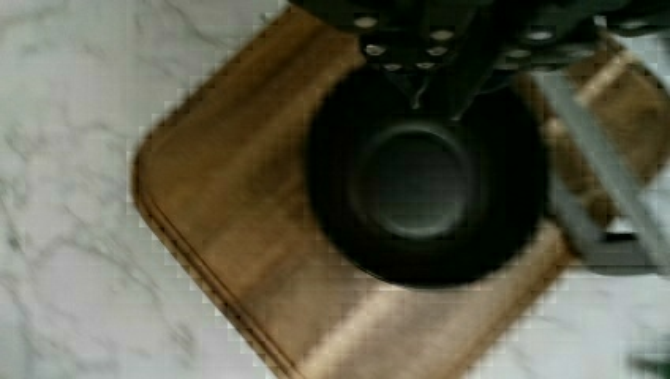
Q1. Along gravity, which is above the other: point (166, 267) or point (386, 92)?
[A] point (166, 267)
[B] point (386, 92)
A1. [B]

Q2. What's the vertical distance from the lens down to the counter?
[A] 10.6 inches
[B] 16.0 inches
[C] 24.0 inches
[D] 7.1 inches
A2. [B]

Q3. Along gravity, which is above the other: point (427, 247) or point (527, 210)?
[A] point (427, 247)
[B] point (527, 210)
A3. [B]

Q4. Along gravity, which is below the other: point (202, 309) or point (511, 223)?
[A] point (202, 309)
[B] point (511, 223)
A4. [A]

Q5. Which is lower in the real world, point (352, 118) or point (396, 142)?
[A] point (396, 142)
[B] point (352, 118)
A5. [A]

